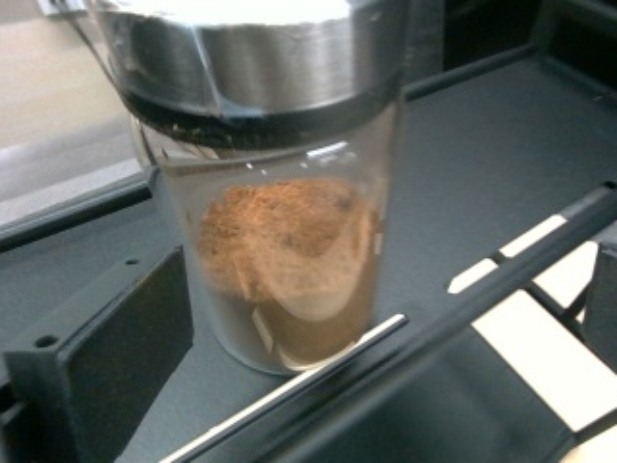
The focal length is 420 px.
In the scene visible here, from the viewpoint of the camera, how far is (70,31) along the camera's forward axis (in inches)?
64.19

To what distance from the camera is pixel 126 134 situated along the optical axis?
1.81m

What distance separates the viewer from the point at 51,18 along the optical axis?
1.57m

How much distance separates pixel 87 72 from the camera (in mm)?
1734

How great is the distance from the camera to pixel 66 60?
1671 millimetres

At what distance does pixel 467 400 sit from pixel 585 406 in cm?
11.8

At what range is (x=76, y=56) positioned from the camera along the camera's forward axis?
1.68 m

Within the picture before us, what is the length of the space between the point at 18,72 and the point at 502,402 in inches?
73.28

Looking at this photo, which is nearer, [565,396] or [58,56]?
[565,396]

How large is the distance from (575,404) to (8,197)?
1770 millimetres

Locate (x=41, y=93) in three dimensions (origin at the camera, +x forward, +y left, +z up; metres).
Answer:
(1.662, 1.000, 0.520)

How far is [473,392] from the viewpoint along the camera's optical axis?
419mm

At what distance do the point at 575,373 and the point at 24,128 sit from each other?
1.93 metres

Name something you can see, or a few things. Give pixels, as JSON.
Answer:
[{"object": "glass spice jar", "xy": [274, 261]}]

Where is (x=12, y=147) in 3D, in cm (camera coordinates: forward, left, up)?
(169.6, 112.5, 32.1)

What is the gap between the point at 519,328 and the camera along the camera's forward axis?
18.08 inches
